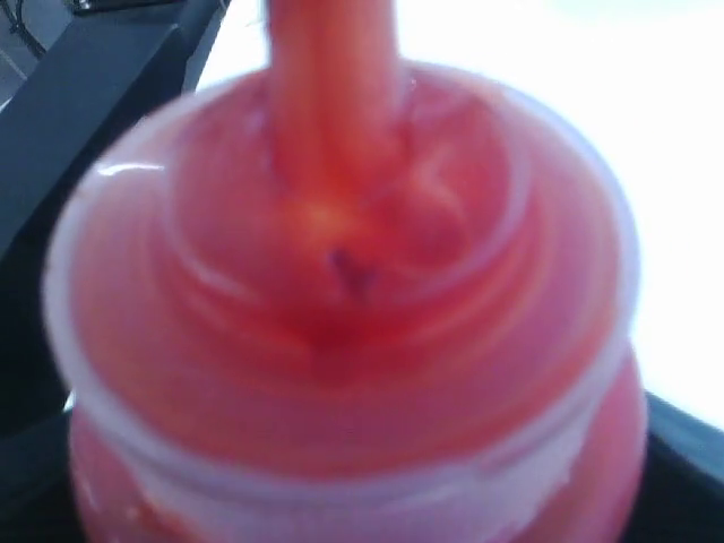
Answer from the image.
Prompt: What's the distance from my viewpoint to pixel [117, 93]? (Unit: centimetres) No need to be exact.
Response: 40 cm

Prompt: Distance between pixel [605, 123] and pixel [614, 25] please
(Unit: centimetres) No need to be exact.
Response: 8 cm

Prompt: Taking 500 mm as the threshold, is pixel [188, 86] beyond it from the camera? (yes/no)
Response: no

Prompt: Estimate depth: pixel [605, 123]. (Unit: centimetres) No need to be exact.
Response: 27 cm

